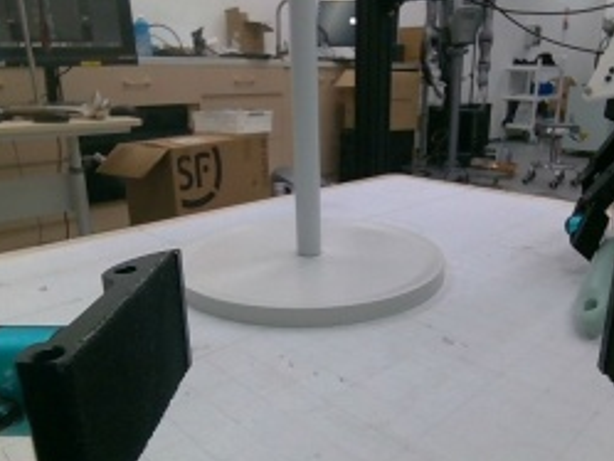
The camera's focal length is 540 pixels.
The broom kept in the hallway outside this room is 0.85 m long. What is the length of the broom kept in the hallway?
0.85 m
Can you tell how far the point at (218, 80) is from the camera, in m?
about 2.73 m
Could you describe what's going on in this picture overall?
A white pole on a round, flat base stands on a white table, with dark gripper parts visible at the edges of the view. Behind it is a cluttered workshop or lab with wooden drawers, a cardboard box, a monitor and various equipment.
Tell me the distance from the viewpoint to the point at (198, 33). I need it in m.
about 3.27 m
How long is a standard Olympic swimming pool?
An Olympic swimming pool is 50 metres long.
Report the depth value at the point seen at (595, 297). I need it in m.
about 0.34 m
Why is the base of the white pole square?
It isn't square; it's round.
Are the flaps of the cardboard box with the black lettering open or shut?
Open
